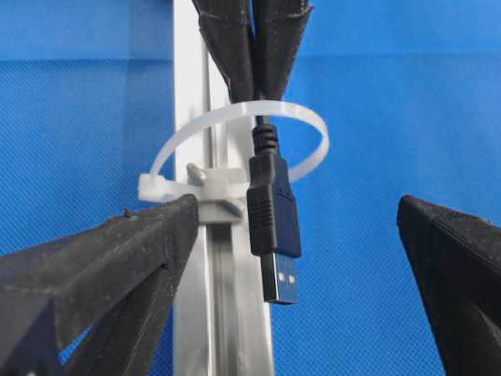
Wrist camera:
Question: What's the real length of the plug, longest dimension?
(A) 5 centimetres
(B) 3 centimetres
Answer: A

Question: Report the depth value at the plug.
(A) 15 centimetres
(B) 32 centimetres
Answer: A

